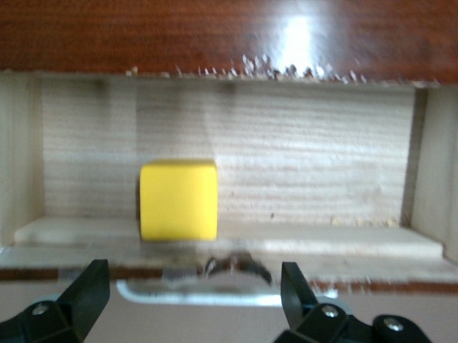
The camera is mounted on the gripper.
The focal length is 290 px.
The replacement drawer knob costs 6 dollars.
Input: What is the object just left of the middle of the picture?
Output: A yellow block
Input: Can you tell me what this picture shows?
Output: A robot gripper is positioned by an open wooden drawer that has a yellow block inside.
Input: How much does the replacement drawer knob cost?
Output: 6 dollars
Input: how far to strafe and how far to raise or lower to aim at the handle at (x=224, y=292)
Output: right by 1.6 cm; down by 4.3 cm
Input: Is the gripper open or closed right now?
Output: The gripper is open.
